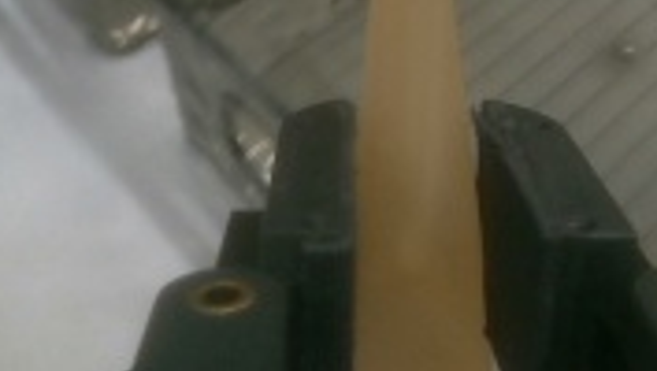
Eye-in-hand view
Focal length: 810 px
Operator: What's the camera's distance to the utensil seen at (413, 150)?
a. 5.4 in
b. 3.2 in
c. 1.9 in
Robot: b.
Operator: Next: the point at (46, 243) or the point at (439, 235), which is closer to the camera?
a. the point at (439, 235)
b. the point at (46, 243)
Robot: a.
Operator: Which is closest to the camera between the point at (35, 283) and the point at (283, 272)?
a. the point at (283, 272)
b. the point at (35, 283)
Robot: a.
